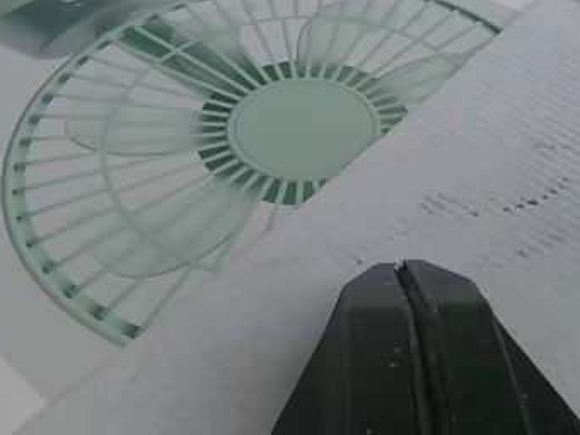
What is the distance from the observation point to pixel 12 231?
0.117 m

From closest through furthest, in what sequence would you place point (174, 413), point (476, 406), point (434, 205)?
point (476, 406) < point (174, 413) < point (434, 205)

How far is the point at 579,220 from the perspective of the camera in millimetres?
110

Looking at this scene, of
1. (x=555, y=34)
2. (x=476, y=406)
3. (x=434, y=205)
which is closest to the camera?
(x=476, y=406)

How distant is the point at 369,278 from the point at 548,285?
2.9cm

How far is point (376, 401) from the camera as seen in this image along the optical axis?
6.6cm

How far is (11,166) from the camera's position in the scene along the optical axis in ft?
0.421

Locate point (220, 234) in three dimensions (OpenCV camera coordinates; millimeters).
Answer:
(-11, 3, 113)

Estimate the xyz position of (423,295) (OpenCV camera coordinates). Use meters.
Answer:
(0.018, 0.010, 0.086)

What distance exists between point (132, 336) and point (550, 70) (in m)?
0.100

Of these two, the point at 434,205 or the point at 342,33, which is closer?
the point at 434,205

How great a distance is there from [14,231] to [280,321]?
0.163 ft

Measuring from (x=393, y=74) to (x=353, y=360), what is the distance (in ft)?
0.276

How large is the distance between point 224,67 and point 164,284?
5.9 cm

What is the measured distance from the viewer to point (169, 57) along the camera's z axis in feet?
0.493

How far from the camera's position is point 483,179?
11.8cm

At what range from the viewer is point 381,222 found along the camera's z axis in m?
0.112

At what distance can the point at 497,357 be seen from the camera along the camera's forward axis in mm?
71

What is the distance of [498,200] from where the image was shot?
0.114 metres

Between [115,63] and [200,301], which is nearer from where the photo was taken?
[200,301]

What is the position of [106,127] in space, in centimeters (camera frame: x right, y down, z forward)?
(-3.5, -1.7, 13.4)

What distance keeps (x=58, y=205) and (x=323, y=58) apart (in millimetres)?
63

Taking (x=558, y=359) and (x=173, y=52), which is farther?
(x=173, y=52)
